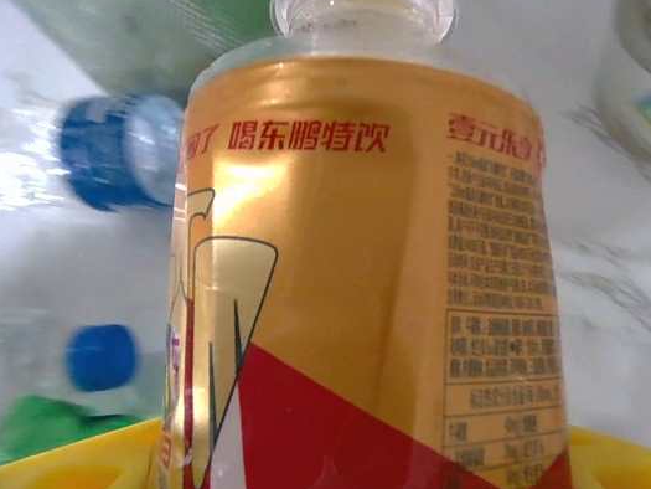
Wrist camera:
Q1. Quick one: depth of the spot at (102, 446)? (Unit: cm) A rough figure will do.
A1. 8cm

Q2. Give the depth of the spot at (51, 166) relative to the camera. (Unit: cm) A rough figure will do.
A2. 27cm

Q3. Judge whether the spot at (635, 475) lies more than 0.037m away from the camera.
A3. yep

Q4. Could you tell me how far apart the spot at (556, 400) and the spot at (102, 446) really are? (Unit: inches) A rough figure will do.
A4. 3in

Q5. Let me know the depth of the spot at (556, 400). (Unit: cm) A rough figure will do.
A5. 6cm

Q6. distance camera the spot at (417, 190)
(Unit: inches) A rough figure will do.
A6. 2in

